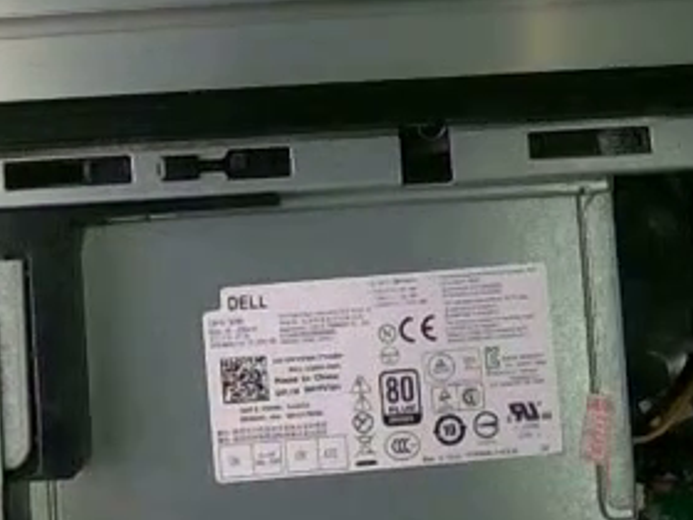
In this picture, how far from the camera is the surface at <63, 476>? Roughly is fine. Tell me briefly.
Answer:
It's 20 cm away.
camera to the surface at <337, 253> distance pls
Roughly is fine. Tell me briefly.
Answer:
It's roughly 22 cm from the lens.
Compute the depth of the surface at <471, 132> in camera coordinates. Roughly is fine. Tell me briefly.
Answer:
The camera is 22 cm from the surface at <471, 132>.
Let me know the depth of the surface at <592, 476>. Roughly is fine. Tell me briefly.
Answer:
It's about 23 cm away.
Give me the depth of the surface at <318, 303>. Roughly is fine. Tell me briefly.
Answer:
Close to 22 cm.
